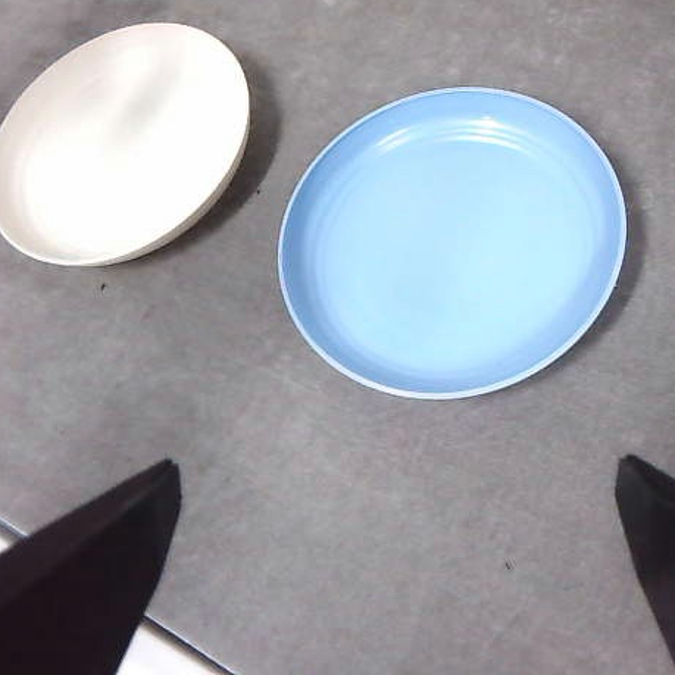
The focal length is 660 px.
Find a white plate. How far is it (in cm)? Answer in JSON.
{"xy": [115, 137], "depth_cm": 49.7}
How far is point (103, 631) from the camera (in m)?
0.10
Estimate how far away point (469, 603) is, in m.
0.33
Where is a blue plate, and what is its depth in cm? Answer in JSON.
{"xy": [453, 240], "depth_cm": 40.0}
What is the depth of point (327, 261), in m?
0.41
